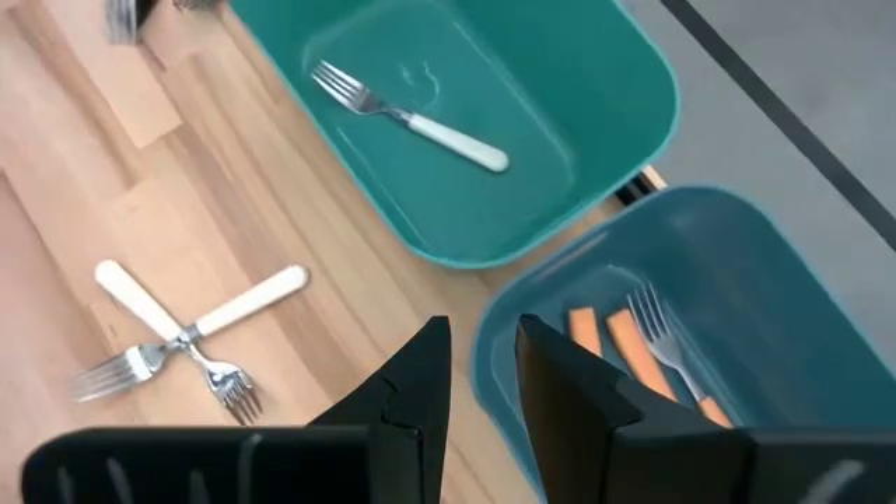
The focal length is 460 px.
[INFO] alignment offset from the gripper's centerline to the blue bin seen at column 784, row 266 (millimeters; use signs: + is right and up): +176, -37
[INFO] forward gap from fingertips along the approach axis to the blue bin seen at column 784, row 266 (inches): 5
